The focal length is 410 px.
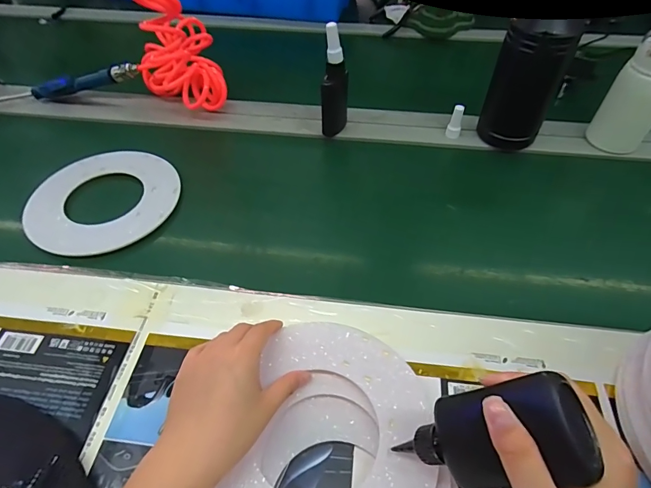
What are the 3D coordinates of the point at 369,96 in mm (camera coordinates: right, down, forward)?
(121, -403, 1112)

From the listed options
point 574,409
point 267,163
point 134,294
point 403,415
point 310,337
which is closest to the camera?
point 574,409

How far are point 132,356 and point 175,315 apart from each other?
0.056 meters

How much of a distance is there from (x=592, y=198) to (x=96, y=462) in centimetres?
79.4

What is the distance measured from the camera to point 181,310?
1.435ft

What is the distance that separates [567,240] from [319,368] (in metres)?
0.614

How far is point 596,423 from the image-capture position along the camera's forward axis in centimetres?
21.7

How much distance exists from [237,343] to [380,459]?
0.145 meters

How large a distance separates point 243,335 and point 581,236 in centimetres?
69.1

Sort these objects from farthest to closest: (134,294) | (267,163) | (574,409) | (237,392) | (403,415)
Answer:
(267,163), (134,294), (403,415), (237,392), (574,409)

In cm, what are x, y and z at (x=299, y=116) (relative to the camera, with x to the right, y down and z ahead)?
(-4.3, -21.1, 67.8)

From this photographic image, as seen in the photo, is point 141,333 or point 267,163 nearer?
point 141,333

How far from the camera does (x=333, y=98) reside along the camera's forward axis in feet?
1.984

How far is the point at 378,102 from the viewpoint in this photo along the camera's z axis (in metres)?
1.125

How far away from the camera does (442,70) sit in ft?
3.410

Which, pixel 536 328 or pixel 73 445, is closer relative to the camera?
pixel 73 445

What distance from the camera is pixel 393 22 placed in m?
0.920

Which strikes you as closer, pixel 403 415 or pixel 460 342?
pixel 403 415

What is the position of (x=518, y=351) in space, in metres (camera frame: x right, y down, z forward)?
(0.194, 0.108, 0.411)

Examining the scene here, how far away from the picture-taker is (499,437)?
0.734 ft

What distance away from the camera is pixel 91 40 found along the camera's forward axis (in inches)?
51.48

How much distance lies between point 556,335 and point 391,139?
1.201 feet

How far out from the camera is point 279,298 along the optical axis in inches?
17.78
